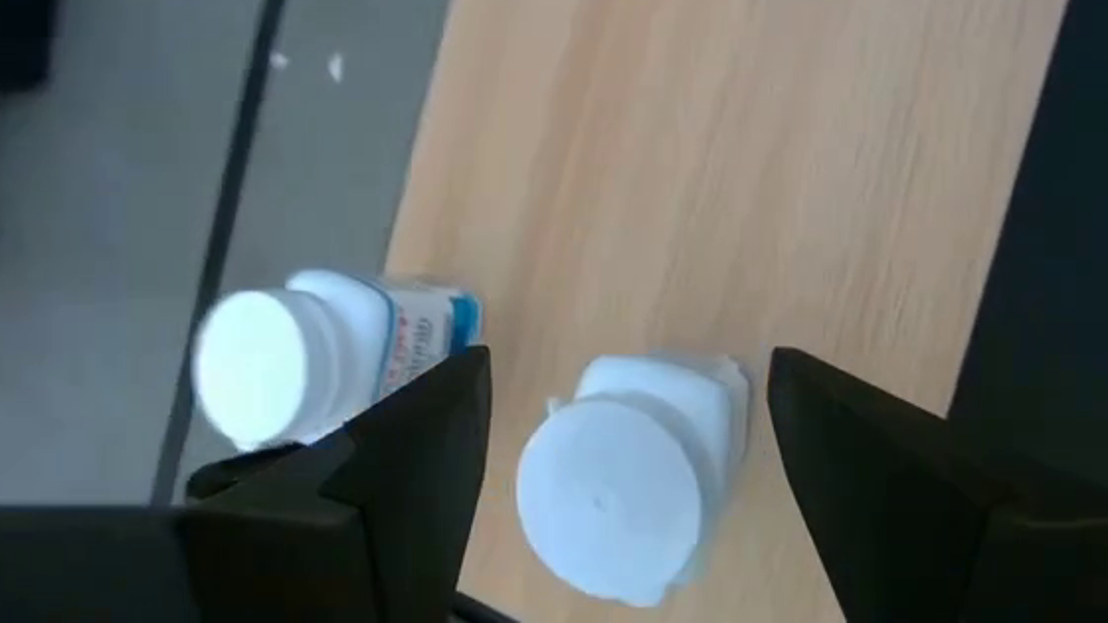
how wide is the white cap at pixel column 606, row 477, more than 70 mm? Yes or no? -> No
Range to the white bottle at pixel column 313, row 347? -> 160 mm
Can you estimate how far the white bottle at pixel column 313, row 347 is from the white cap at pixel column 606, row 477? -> 82 mm
